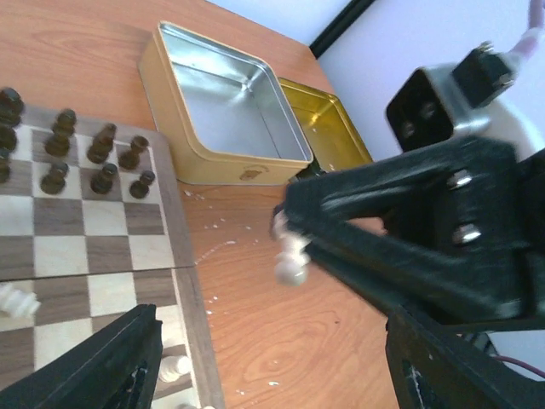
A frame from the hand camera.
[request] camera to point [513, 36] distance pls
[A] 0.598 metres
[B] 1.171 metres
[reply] [A]
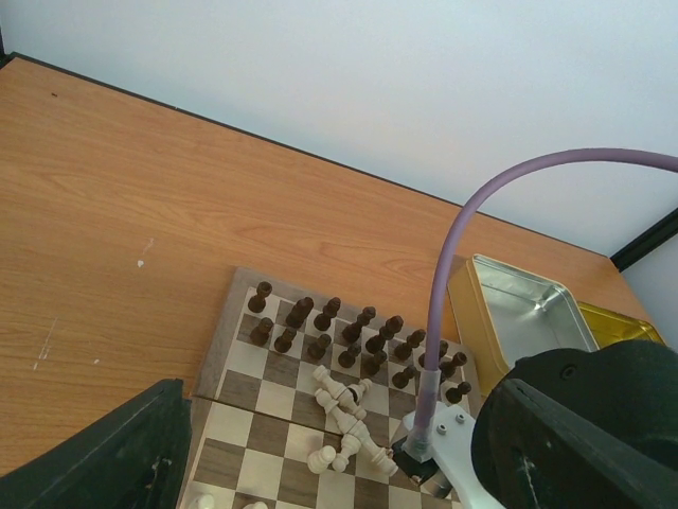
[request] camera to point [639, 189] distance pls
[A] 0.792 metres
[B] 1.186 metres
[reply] [A]
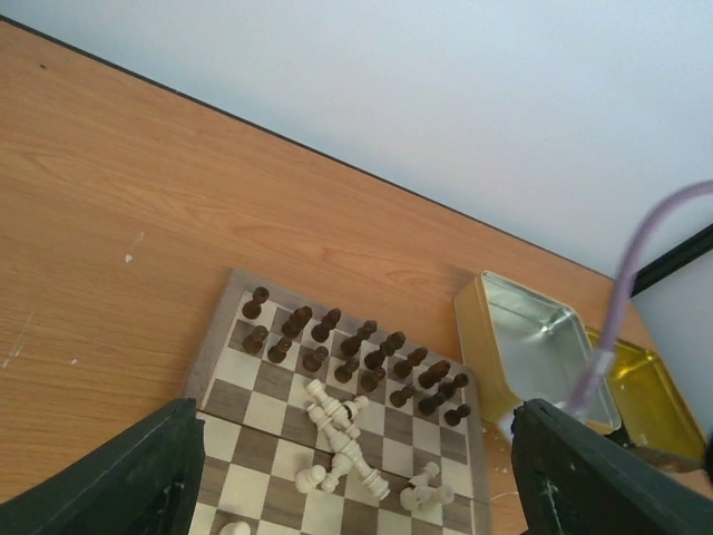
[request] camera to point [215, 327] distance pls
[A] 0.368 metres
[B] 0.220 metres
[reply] [A]
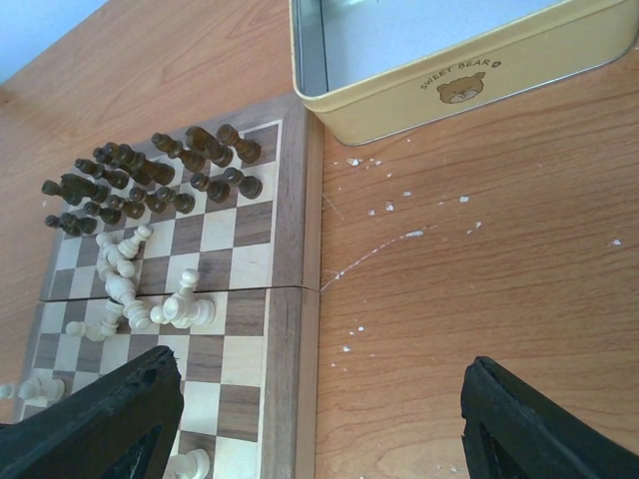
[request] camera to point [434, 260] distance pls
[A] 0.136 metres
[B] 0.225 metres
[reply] [B]
